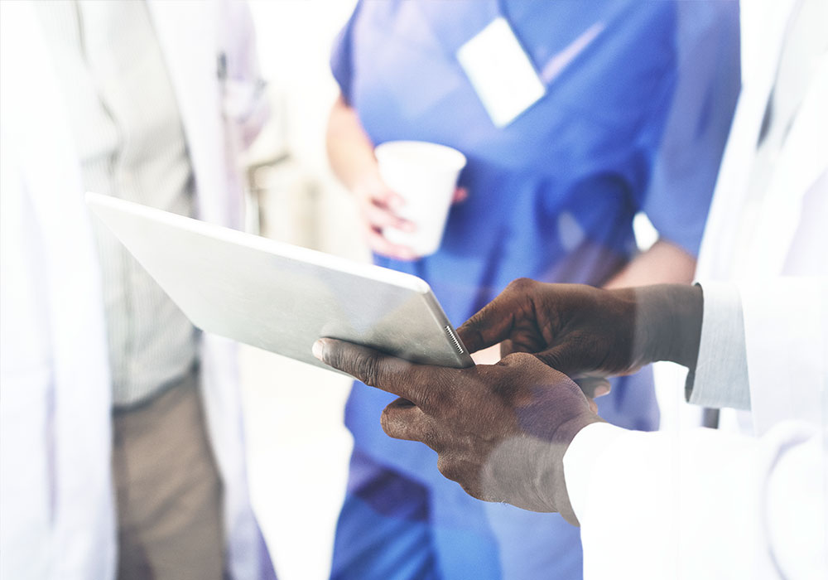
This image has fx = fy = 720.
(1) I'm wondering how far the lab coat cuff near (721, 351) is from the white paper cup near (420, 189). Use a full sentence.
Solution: The distance from the white paper cup near (420, 189) to the lab coat cuff near (721, 351) is 27 cm.
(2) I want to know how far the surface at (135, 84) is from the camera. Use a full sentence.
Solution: The distance between the lens and the surface at (135, 84) is 73 cm.
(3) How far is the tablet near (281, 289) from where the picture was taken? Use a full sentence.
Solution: The camera is separated from the tablet near (281, 289) by 51 cm.
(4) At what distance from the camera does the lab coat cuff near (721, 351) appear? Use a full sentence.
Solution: The range from the camera to the lab coat cuff near (721, 351) is 56 cm.
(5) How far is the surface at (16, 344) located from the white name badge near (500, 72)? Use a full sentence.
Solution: Measured point to point, the surface at (16, 344) and the white name badge near (500, 72) are 54 cm apart.
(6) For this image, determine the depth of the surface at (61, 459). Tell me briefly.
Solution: The depth of the surface at (61, 459) is 76 cm.
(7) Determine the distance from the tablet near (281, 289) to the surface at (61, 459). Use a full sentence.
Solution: The actual distance between the tablet near (281, 289) and the surface at (61, 459) is close to 42 cm.
